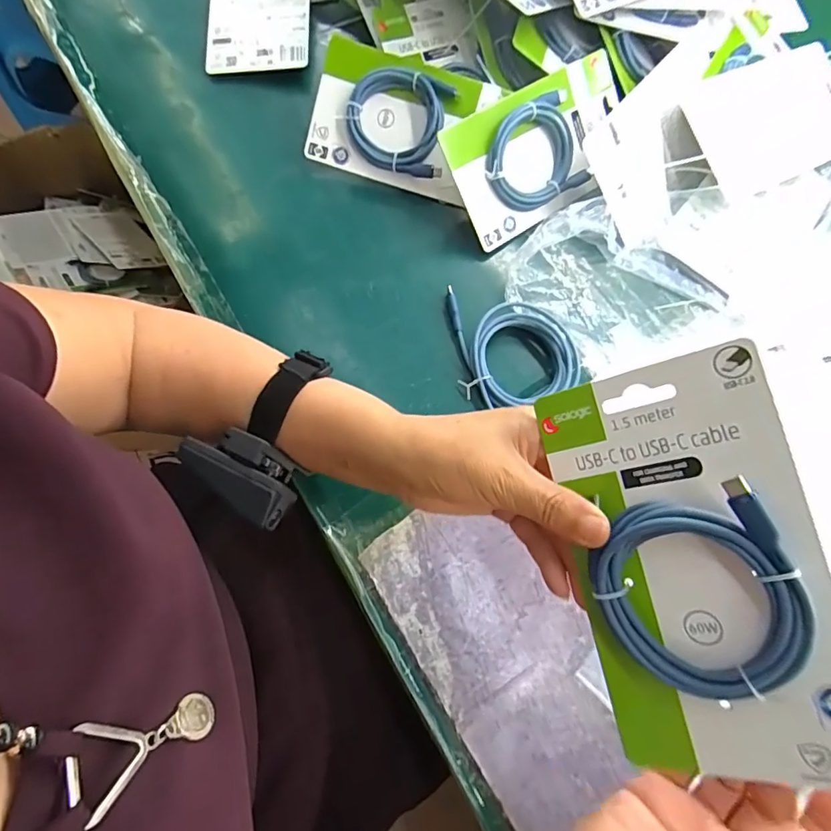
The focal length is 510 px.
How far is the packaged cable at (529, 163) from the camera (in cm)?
43.3
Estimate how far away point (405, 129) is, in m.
0.433
